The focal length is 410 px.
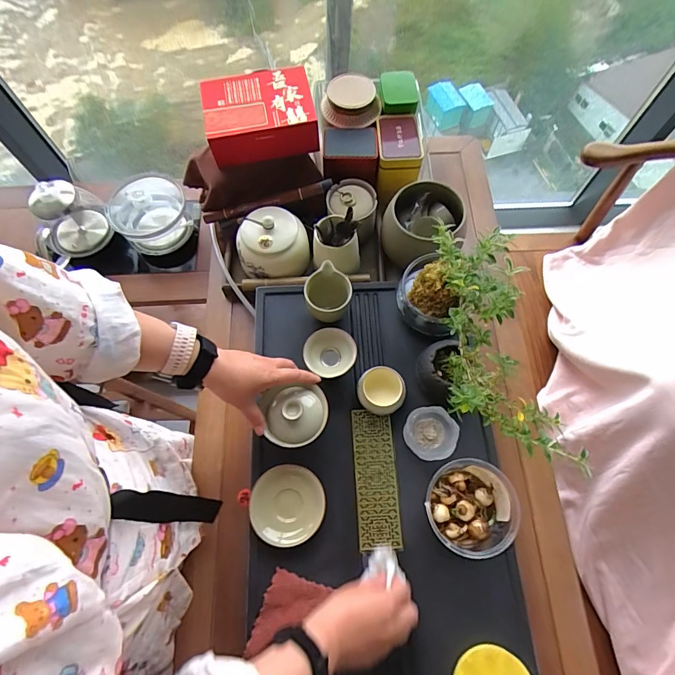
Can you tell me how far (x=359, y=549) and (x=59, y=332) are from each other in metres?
0.462

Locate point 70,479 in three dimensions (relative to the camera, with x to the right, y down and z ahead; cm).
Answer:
(-18.4, 9.8, 28.4)

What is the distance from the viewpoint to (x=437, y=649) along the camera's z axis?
1.725 ft

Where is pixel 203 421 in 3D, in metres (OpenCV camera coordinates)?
(-0.225, 0.141, 0.687)

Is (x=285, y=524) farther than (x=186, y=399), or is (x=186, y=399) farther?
(x=186, y=399)

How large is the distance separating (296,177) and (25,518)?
0.690 m

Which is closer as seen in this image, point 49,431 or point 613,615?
point 49,431

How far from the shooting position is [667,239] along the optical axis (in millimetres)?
930

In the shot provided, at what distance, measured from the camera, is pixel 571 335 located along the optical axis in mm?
988

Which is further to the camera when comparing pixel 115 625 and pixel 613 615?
pixel 613 615

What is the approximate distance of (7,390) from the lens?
256 millimetres

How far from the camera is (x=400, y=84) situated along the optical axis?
2.631 feet

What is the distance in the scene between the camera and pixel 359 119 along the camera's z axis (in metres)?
0.781

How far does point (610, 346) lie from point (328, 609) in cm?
78.2

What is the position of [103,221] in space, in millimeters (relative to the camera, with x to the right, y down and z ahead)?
(-530, -263, 929)

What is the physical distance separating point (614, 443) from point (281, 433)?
0.642m

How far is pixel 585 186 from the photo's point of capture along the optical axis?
156.1 cm

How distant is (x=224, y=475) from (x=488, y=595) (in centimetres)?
41.4

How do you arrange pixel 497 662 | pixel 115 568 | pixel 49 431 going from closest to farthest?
pixel 49 431
pixel 115 568
pixel 497 662

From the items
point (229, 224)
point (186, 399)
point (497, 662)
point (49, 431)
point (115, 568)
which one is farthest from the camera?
point (186, 399)

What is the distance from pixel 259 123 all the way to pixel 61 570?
64.3cm

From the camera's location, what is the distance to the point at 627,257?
0.997m

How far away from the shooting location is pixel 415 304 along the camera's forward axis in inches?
25.40
